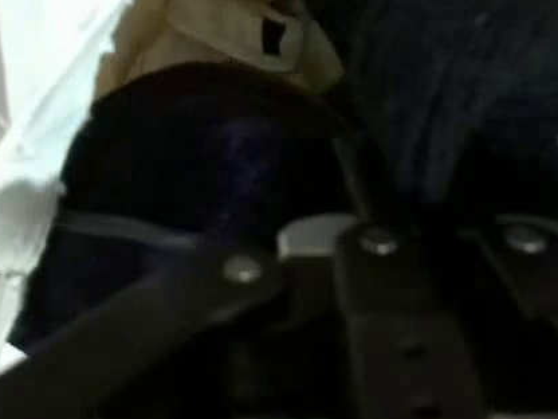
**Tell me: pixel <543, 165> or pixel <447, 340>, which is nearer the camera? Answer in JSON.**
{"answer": "pixel <447, 340>"}

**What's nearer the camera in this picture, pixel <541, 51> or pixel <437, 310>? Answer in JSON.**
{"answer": "pixel <437, 310>"}

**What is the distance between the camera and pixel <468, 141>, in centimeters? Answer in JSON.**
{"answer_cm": 15.0}

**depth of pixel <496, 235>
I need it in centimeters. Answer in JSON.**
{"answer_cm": 13.3}

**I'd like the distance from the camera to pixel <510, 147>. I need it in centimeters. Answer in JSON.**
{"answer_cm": 15.1}

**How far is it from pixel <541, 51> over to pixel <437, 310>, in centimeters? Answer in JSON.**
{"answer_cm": 5.5}

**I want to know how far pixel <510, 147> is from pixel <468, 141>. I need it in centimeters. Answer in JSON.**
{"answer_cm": 0.6}

